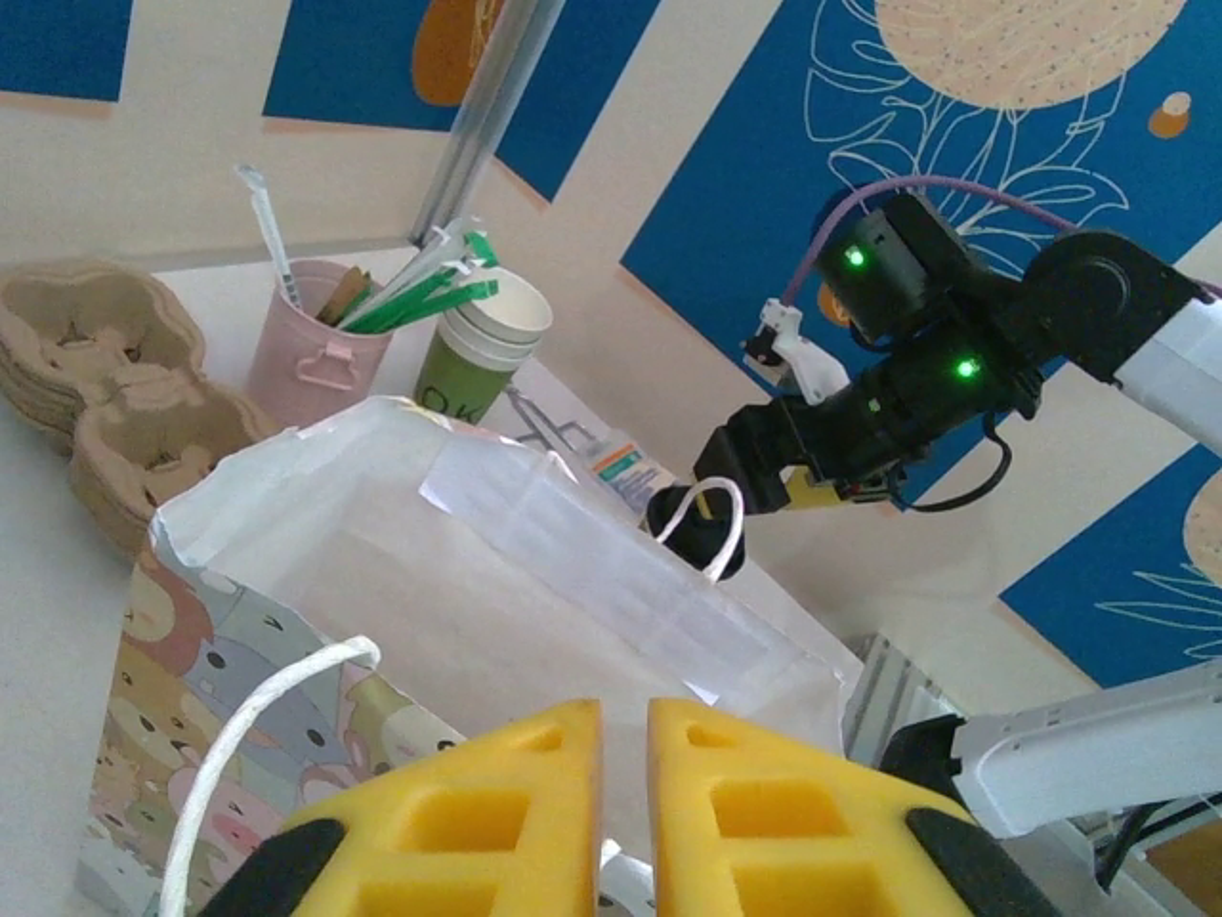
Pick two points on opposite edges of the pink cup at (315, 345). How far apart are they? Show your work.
True size ≈ 8.6 cm
Edge pixels: (262, 329), (379, 364)
Apparent size = √((379 - 262)² + (364 - 329)²) = 122 px
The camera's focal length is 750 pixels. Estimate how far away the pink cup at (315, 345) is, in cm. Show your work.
Distance from the camera = focal length × true size / apparent size = 750 × 8.6 / 122 = 52.9 cm
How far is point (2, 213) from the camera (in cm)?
56.0
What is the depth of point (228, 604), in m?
0.20
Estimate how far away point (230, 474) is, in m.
0.22
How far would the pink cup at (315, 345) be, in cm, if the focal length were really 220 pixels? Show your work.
Distance from the camera = focal length × true size / apparent size = 220 × 8.6 / 122 = 15.5 cm
